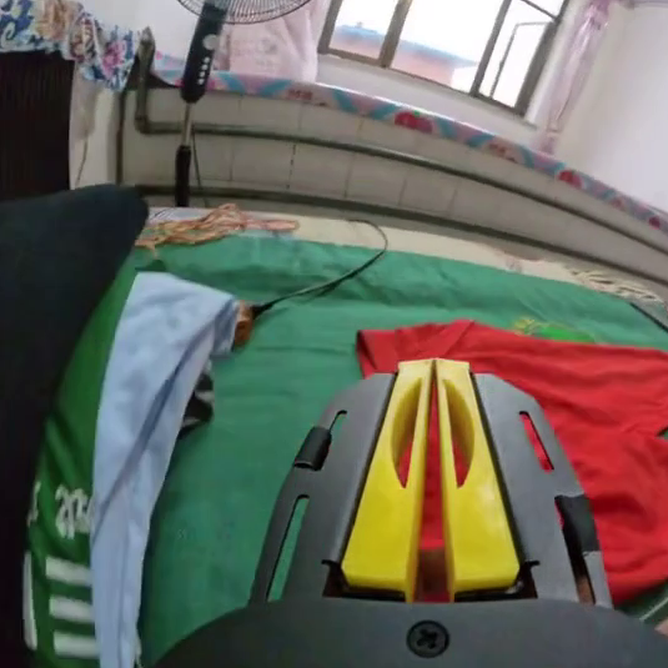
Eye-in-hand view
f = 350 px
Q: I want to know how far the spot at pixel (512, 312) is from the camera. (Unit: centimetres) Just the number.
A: 59.6
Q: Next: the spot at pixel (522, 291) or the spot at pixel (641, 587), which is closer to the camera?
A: spot at pixel (641, 587)
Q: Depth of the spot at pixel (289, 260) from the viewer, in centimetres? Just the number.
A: 58.9
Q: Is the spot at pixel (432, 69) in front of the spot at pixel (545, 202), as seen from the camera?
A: No.
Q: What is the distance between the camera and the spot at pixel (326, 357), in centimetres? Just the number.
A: 41.3
